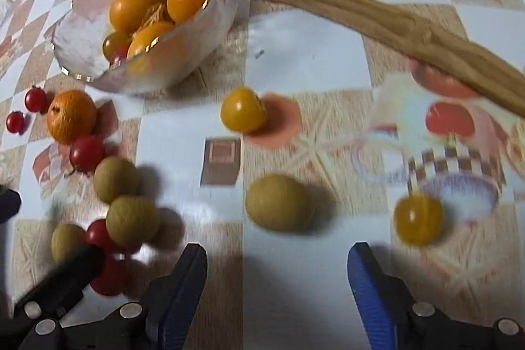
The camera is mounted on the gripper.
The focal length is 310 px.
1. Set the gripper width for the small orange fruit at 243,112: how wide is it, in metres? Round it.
0.02 m
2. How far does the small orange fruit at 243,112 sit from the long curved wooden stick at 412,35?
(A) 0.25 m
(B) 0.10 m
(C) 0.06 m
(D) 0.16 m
(B)
